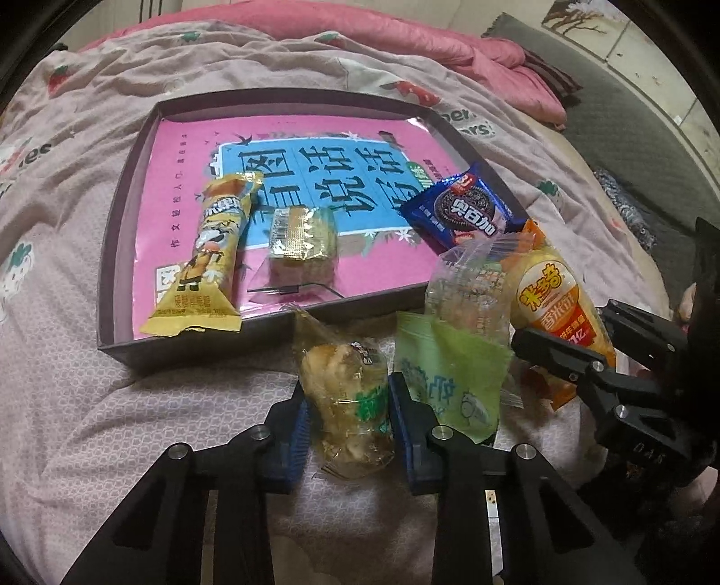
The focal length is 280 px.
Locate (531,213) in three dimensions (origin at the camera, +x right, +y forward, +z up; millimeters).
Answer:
(220, 280, 118)

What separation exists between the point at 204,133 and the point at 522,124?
1.869 feet

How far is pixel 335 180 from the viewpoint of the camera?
18.8 centimetres

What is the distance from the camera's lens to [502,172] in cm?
27.8

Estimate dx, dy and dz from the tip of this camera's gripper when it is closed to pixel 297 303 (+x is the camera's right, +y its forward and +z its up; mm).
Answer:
(-28, 7, 37)

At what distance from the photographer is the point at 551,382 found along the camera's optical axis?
0.13 metres

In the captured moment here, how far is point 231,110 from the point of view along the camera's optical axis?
190 mm

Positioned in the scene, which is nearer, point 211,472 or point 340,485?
point 211,472

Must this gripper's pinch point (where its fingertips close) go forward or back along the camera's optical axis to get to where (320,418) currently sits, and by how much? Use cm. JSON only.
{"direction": "back", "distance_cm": 3.1}

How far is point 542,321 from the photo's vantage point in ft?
0.38

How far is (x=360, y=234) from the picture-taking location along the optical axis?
170 millimetres

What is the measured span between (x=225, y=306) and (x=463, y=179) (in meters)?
0.17

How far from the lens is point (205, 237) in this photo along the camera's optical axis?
0.10 m

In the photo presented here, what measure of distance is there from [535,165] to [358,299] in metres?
0.38

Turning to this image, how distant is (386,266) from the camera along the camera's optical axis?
0.540 feet

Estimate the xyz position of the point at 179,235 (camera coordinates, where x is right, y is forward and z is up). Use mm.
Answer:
(-101, 133, 42)

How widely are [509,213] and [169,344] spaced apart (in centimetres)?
20.5

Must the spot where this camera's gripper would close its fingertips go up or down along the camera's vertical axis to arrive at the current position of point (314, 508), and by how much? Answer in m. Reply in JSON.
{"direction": "down", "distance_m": 0.053}

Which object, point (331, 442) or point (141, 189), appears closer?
point (331, 442)

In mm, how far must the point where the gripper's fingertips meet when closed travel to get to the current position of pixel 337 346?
32

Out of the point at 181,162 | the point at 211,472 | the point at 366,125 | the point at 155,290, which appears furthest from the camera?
the point at 366,125

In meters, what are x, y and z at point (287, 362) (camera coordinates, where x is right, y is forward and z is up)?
(-0.031, 0.124, -0.025)

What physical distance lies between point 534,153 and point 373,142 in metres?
0.35

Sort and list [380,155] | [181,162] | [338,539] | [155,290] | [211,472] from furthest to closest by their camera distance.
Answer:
[380,155], [181,162], [155,290], [338,539], [211,472]

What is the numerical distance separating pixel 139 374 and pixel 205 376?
0.04 m

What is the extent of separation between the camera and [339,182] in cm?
18.7

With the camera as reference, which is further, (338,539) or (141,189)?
(141,189)
